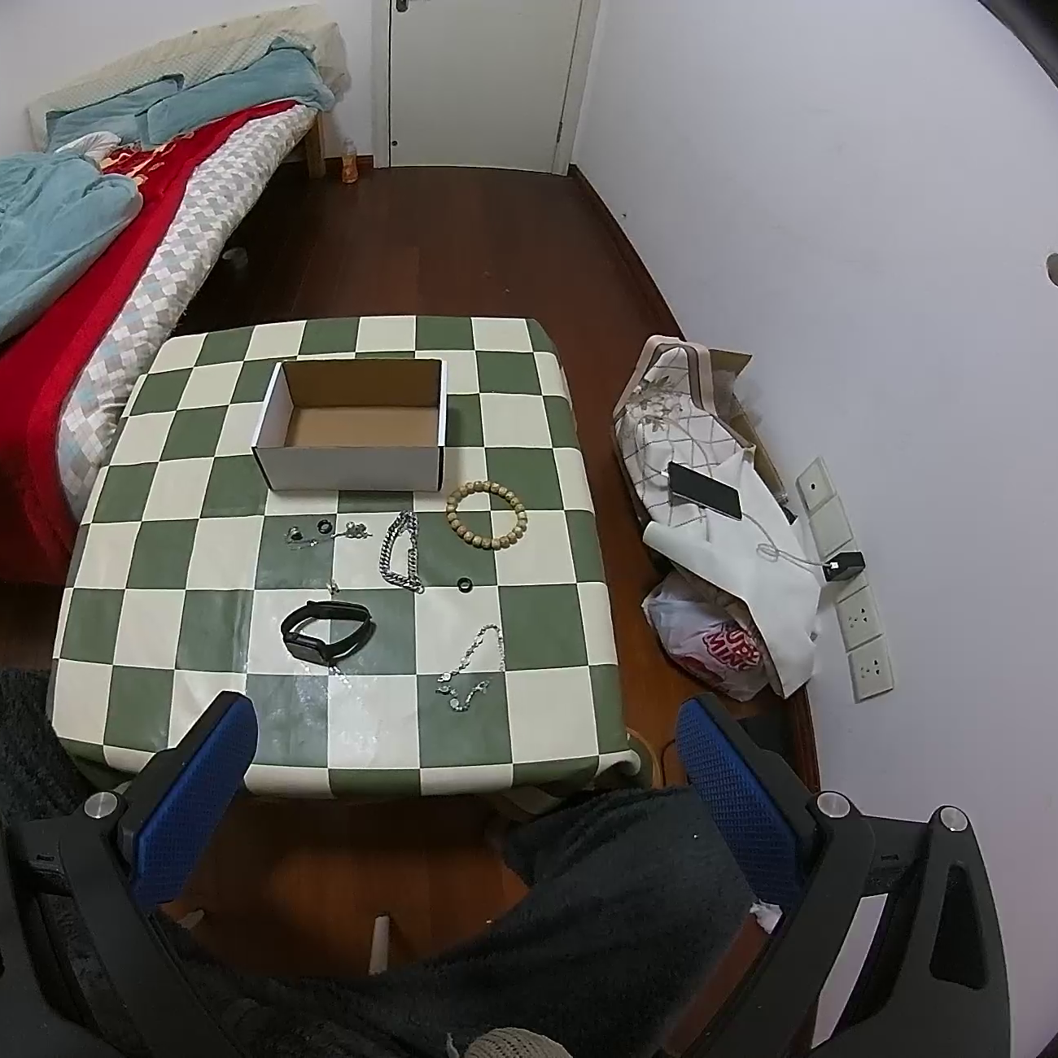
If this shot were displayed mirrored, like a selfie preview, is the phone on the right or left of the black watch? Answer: Left
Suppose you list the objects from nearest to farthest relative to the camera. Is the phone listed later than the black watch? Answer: Yes
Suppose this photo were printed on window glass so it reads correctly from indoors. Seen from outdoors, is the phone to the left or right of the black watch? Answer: Left
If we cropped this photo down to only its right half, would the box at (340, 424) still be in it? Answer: No
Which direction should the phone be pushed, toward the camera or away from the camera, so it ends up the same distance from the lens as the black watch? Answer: Toward the camera
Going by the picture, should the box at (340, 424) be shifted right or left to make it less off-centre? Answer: Right
